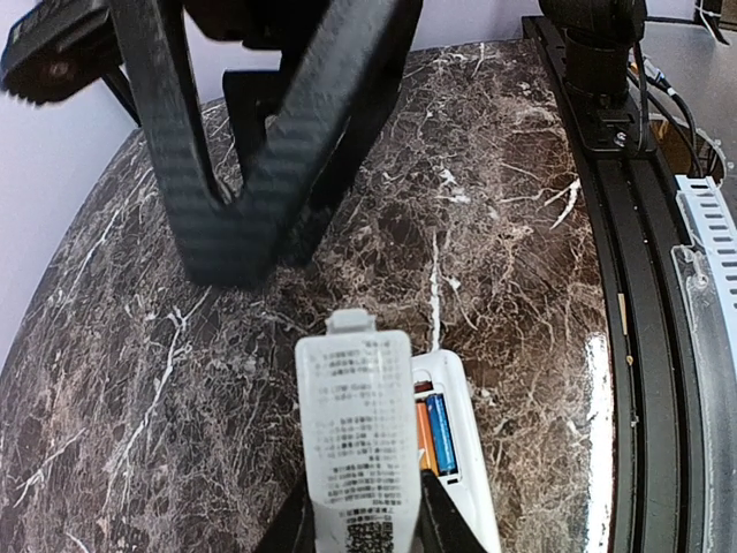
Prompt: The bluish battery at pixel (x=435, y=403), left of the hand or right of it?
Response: Right.

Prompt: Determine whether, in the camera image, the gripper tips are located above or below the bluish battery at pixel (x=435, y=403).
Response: Below.

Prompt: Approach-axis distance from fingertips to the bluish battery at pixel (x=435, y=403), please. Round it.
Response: About 0.10 m.

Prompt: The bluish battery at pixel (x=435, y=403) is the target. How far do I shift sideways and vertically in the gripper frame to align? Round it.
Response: Right by 0.04 m, down by 0.06 m.

